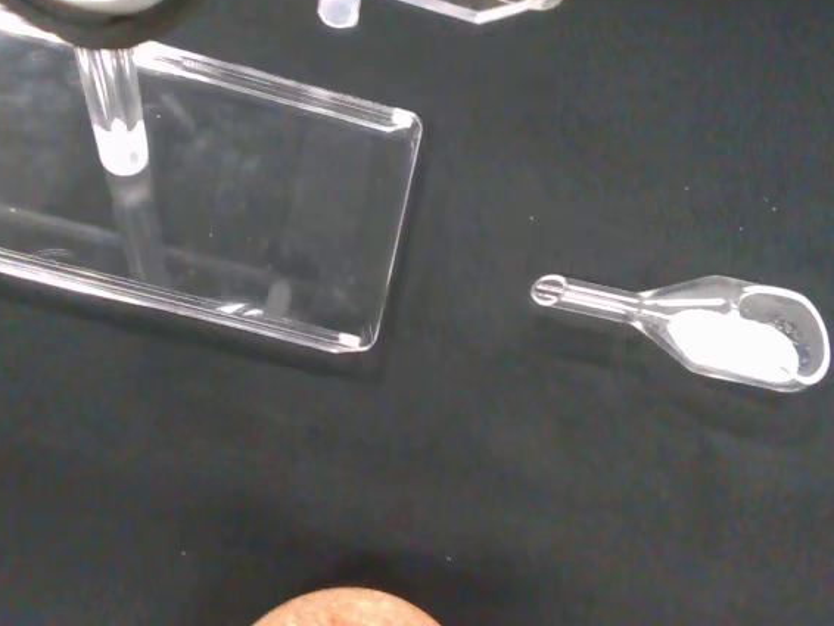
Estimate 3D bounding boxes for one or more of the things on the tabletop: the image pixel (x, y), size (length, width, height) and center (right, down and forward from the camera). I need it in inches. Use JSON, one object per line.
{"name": "clear glass weighing scoop", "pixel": [728, 329], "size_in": [4.0, 1.2, 1.1], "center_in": [3.7, 0.1, 12.6]}

